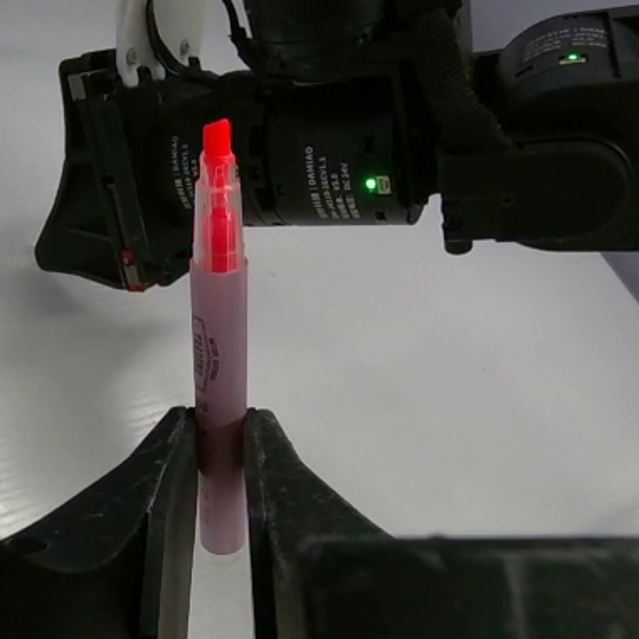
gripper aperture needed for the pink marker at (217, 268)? Approximately 1.0 centimetres
